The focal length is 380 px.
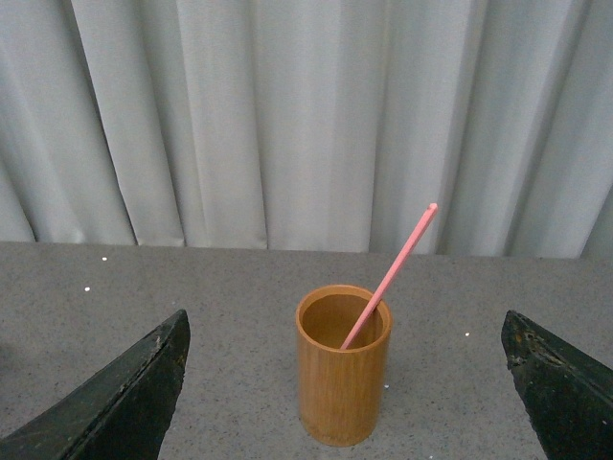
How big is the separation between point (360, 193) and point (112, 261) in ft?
1.321

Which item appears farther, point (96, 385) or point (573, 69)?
point (573, 69)

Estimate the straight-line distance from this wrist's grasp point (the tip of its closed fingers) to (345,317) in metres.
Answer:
0.258

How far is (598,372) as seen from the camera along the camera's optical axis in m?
0.074

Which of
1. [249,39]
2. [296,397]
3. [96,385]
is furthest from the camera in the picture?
[249,39]

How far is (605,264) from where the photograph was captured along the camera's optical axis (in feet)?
1.954

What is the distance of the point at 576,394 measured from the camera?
0.247 feet

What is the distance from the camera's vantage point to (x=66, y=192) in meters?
0.599

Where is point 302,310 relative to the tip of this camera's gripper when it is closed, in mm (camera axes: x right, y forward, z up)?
(-12, 221, -41)

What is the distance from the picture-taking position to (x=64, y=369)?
0.425m

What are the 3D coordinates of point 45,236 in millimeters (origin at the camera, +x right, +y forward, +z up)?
(-464, 671, -3)

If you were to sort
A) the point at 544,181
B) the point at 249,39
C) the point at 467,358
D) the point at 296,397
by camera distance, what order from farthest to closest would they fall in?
the point at 544,181, the point at 249,39, the point at 467,358, the point at 296,397

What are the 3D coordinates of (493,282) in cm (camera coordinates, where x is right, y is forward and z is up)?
(27.5, 55.8, -7.0)

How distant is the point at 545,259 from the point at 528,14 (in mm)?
360

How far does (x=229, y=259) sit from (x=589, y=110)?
1.844 ft

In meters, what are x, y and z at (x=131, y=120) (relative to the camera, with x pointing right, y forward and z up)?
(-0.239, 0.517, 0.156)

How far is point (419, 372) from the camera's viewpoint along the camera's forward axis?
42.0 cm

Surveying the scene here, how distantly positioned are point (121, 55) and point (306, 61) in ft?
0.772

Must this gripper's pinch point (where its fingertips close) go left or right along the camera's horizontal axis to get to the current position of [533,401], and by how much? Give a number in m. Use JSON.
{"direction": "right", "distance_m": 0.045}

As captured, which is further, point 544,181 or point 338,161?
point 544,181

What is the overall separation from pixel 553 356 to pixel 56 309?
58.5 centimetres

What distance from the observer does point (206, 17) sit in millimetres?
449

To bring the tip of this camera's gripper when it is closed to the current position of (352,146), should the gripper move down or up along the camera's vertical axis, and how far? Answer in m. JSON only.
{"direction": "up", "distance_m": 0.147}

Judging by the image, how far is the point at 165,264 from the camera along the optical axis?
23.39 inches

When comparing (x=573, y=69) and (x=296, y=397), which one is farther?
(x=573, y=69)

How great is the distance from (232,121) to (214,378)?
0.327 meters

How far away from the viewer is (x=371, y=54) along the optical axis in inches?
18.82
